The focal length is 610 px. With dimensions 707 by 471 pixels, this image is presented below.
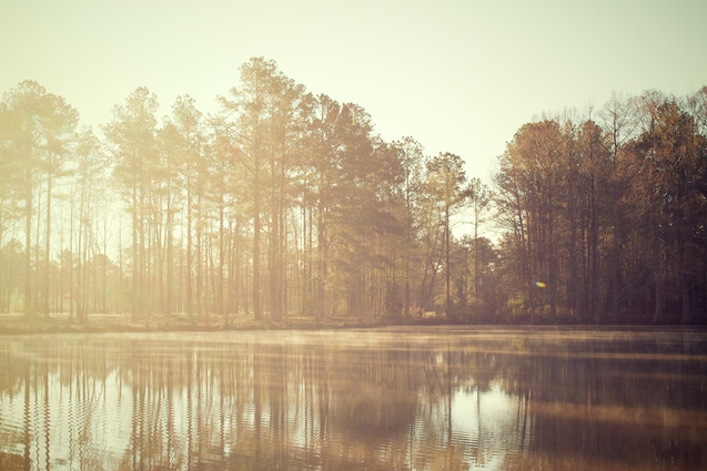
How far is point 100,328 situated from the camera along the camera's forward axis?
3861 cm

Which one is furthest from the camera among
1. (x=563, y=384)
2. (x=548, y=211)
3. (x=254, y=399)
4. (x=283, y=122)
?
(x=548, y=211)

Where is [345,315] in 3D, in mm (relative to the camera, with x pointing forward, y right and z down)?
(55999, -712, 7314)

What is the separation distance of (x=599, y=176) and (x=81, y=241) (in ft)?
158

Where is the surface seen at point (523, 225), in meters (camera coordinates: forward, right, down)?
(54.58, 15.14, -0.89)

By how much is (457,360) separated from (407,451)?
13004 millimetres

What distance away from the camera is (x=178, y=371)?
56.6 feet

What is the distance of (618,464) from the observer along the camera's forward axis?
25.8ft

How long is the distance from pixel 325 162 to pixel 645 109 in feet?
84.3

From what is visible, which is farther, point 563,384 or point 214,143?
point 214,143

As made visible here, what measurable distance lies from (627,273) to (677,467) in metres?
50.4

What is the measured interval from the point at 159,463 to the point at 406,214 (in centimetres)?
5586

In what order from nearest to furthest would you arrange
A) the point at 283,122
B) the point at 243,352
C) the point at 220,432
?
the point at 220,432 < the point at 243,352 < the point at 283,122

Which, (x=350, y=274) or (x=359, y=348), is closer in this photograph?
(x=359, y=348)

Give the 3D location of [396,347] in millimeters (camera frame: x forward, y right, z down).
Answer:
(26908, 1903, 4929)

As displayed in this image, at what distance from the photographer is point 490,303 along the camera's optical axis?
6020 cm

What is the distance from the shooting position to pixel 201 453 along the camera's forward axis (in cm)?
827

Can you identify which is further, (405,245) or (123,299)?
(405,245)

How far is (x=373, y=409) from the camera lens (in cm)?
1162

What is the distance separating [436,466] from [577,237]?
51241 mm

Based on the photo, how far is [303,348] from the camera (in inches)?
1028

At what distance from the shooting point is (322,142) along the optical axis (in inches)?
1997

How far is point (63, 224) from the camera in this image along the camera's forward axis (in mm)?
64722
